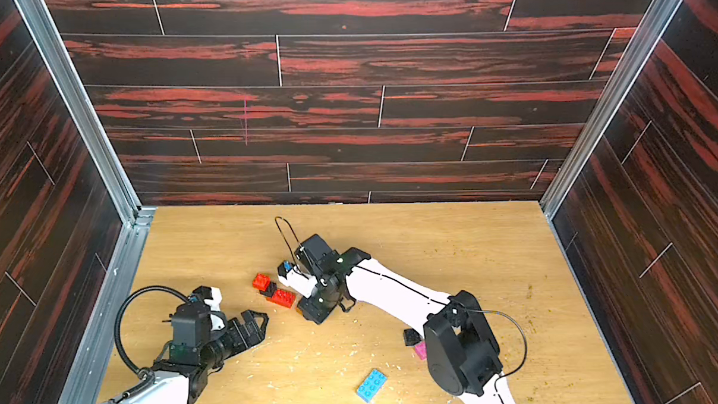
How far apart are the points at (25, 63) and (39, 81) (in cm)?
4.8
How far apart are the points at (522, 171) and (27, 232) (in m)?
1.171
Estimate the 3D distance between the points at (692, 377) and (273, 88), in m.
0.979
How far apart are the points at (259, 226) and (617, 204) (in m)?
0.860
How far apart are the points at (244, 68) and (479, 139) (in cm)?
58.5
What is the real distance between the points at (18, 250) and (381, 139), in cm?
80.6
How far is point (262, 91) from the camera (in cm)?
96.1
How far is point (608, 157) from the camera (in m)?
0.999
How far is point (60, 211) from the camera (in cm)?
92.7
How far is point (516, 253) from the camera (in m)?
1.139
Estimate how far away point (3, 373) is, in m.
0.775
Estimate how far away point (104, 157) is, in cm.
107.4
